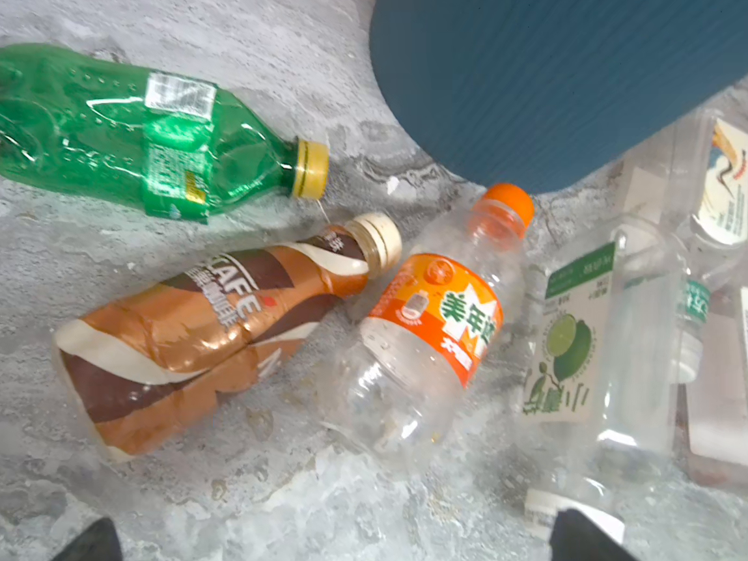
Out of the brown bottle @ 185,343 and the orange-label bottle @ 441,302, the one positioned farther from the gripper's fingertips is the orange-label bottle.
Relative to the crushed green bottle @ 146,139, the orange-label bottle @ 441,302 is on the right in the image.
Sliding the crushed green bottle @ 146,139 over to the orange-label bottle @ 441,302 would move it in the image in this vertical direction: down.
